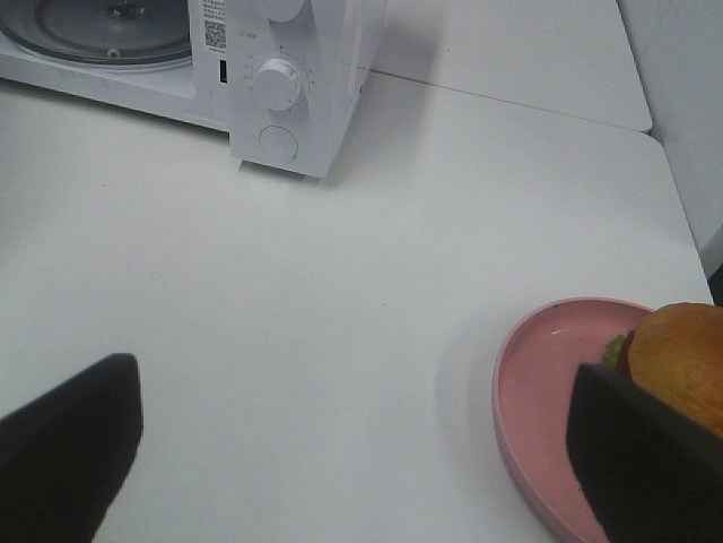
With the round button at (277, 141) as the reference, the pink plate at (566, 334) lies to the right in the picture.
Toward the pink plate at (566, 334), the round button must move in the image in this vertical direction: down.
